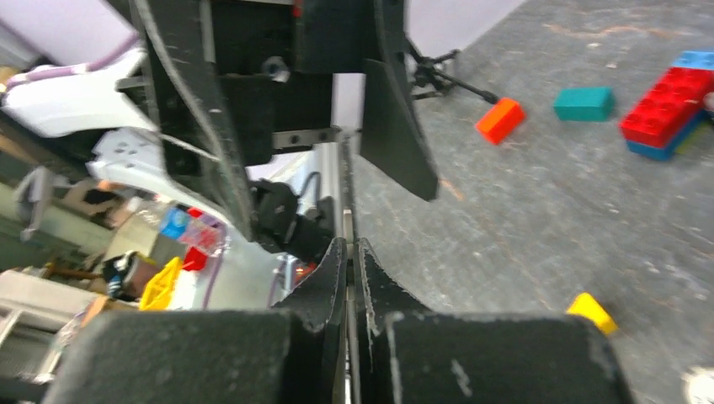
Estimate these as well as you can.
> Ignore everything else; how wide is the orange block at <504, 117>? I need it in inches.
1.4 in.
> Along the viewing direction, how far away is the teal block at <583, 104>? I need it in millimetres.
369 mm.
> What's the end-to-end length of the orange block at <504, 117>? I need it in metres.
0.054 m.
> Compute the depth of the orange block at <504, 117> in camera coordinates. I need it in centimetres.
43.8 cm.
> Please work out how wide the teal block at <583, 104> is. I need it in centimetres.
3.4 cm.
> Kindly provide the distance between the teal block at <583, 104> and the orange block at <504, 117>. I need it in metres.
0.087 m.
